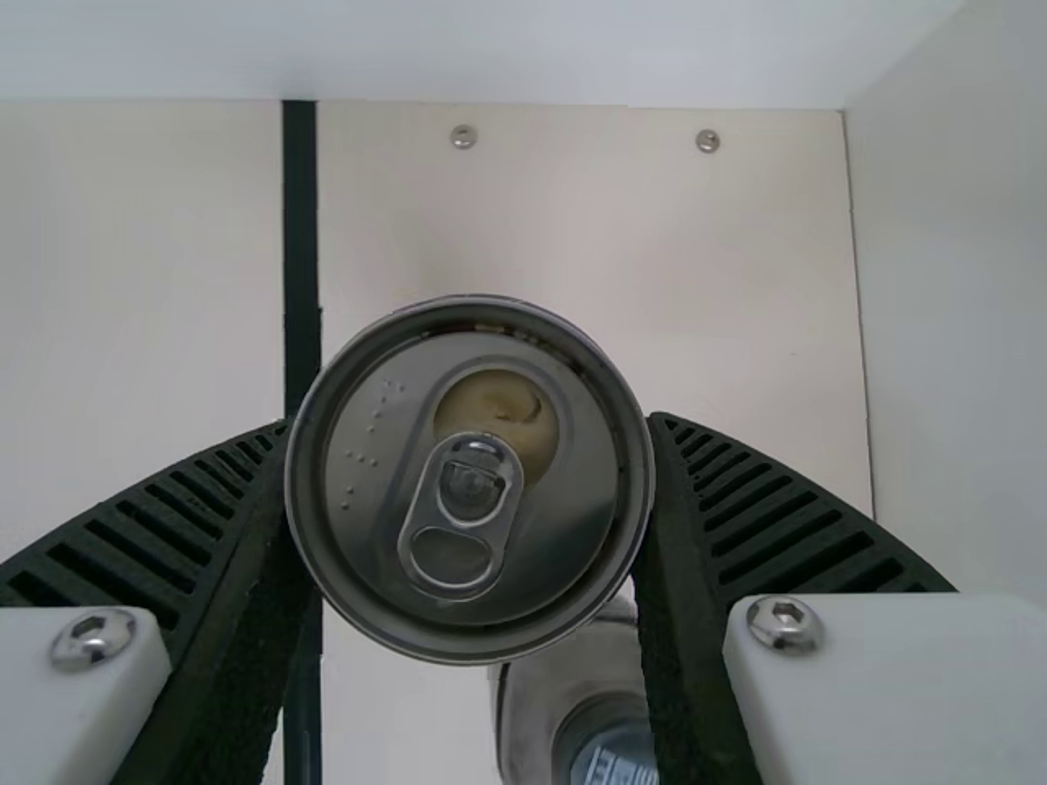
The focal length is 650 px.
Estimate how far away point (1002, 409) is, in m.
0.279
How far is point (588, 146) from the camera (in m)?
0.359
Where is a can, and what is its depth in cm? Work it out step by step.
Location: (470, 475)
Edge pixels: (305, 562), (634, 397)
Span in pixels = √((634 - 305)² + (562 - 397)²) = 368 px
Actual span ≈ 5.3 cm
Distance from the camera = focal length × actual span / span in pixels = 650 × 5.3 / 368 = 9.4 cm
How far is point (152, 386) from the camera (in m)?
0.326
